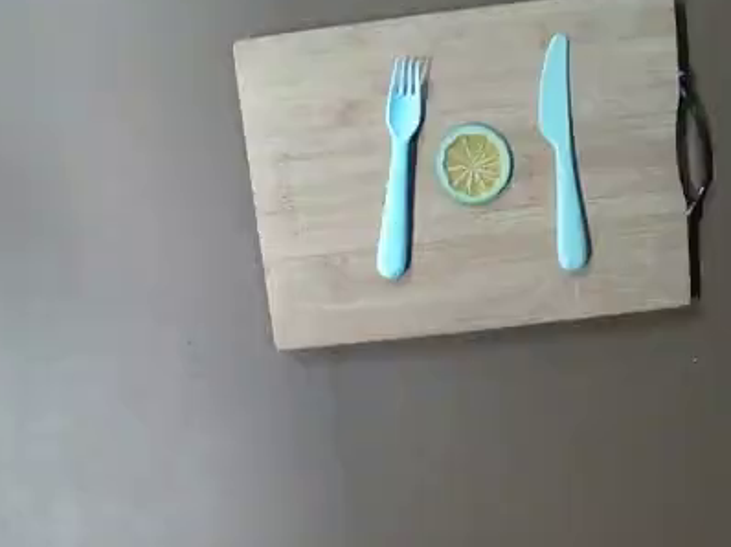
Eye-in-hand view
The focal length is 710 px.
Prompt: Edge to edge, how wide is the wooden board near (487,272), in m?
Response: Somewhere near 0.328 meters.

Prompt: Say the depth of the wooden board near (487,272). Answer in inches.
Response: Estimated at 22.2 inches.

